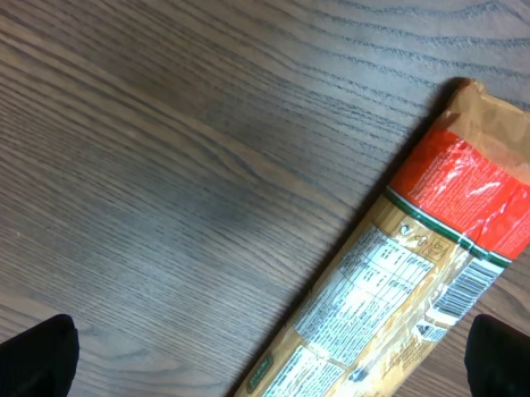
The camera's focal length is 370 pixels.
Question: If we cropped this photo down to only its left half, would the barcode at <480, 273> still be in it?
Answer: no

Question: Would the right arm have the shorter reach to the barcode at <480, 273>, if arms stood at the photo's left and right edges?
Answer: yes

